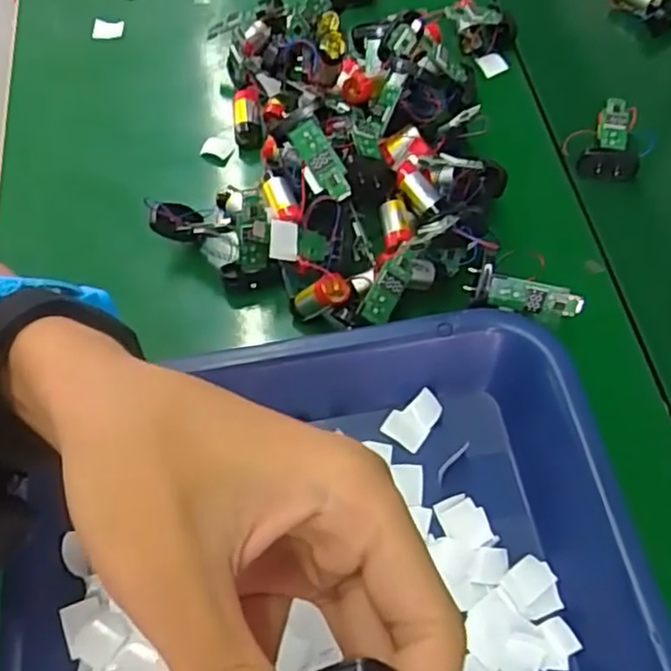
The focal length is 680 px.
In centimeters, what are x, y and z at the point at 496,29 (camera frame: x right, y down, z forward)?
(10.7, -20.4, 45.1)

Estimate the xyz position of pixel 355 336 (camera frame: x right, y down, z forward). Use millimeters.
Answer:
(9, 1, 319)

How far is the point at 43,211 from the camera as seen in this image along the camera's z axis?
418 millimetres

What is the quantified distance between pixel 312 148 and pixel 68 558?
22.4 cm

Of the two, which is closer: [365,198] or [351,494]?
[351,494]

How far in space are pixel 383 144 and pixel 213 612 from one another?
0.984 ft

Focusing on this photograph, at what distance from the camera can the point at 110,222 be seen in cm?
41.8

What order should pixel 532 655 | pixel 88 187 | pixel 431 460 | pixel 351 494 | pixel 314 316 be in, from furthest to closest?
pixel 88 187 → pixel 314 316 → pixel 431 460 → pixel 532 655 → pixel 351 494

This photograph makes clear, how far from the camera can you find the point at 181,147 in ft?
1.429

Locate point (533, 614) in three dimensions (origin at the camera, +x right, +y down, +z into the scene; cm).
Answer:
(8.3, 11.7, 28.3)

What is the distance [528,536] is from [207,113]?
32.8 centimetres

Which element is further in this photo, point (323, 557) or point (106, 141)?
point (106, 141)

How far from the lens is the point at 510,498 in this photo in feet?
1.020

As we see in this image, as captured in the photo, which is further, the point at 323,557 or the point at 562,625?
the point at 562,625

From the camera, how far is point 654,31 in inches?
18.09

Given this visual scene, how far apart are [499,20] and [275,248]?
241 millimetres

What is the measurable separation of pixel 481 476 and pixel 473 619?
6.4 centimetres

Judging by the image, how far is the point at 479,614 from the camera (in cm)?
28.4

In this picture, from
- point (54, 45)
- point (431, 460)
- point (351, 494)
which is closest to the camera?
point (351, 494)

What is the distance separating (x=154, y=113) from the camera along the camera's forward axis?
454 millimetres

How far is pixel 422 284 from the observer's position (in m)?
0.350

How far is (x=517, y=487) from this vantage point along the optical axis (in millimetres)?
312

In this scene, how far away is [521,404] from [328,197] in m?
0.142
